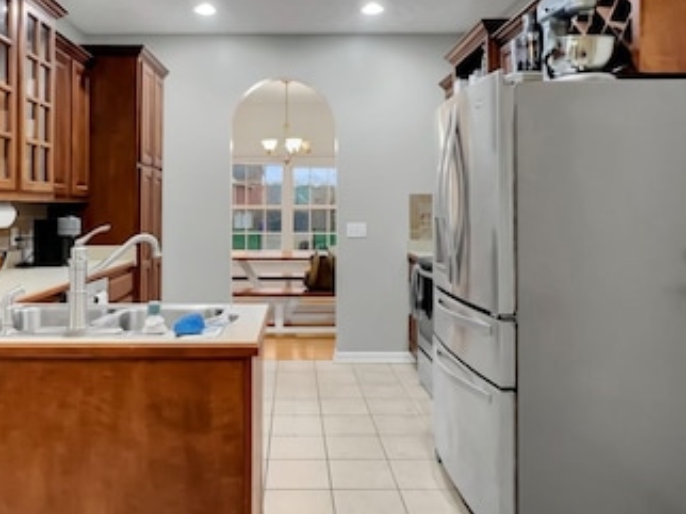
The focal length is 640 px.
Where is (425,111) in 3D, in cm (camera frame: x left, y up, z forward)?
(-66, 121, 527)

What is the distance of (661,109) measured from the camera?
2.38 m

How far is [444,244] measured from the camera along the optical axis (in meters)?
2.95

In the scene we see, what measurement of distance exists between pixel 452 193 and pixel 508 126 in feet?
1.56

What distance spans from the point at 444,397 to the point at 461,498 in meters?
0.42

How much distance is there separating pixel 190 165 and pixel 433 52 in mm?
2234

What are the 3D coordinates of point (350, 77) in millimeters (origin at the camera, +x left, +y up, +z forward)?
(-49, 1498, 5201)

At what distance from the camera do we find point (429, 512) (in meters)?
2.84

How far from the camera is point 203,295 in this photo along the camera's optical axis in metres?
5.25

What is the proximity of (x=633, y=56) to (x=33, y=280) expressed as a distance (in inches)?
115

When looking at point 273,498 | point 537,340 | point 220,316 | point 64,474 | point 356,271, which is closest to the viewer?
point 64,474

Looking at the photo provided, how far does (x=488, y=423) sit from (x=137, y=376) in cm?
139

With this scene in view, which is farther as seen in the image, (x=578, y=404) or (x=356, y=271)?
(x=356, y=271)

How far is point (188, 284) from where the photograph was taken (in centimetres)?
525

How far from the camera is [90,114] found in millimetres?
4341

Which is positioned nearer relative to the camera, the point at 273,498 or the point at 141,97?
the point at 273,498

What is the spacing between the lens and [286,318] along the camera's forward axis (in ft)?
21.6

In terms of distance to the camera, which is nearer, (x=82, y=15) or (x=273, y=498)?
(x=273, y=498)

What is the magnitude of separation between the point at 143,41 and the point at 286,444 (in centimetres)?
350

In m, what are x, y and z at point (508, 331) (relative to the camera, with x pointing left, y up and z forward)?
(-0.58, -0.26, 2.42)

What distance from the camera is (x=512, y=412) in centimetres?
244

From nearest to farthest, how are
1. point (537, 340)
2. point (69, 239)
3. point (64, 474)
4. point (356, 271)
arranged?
point (64, 474) → point (537, 340) → point (69, 239) → point (356, 271)

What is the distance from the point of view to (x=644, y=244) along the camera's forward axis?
241cm
